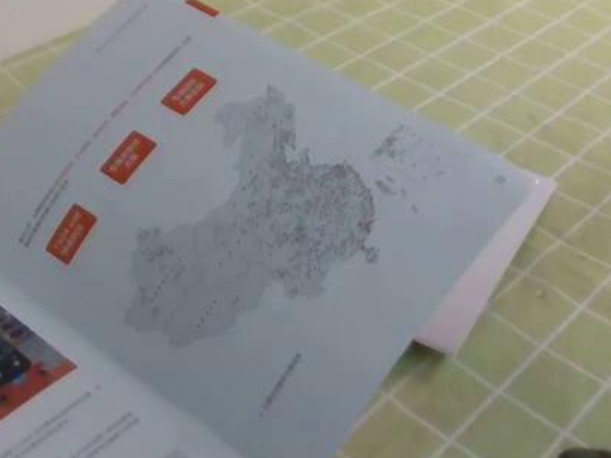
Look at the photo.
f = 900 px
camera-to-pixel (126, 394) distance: 460 mm
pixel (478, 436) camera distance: 460 mm
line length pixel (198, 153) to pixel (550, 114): 336 mm
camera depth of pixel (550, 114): 732 mm
